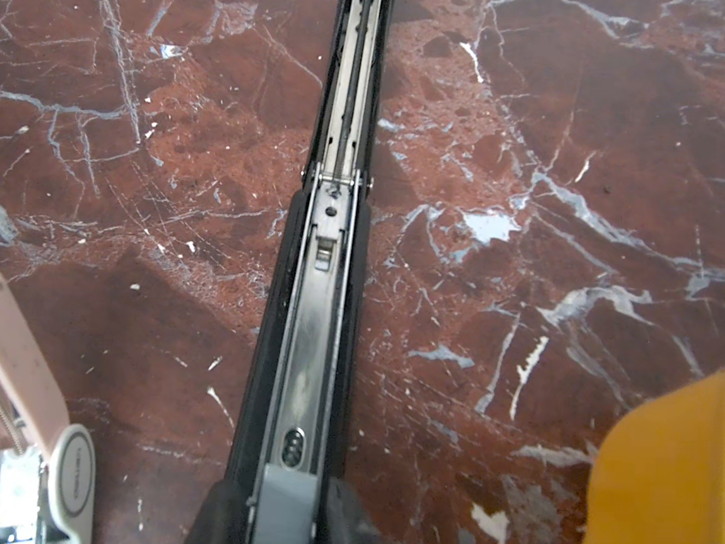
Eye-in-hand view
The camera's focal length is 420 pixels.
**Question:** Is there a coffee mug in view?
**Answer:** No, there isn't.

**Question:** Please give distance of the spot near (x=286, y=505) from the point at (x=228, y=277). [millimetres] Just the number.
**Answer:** 82

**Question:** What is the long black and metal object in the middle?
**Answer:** A stapler

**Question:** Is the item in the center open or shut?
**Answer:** It is open.

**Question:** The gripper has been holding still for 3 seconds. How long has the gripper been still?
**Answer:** It has been still for 3 seconds.

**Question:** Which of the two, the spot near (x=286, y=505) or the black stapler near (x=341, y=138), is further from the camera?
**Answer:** black stapler

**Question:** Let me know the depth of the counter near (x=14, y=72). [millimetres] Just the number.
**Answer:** 180

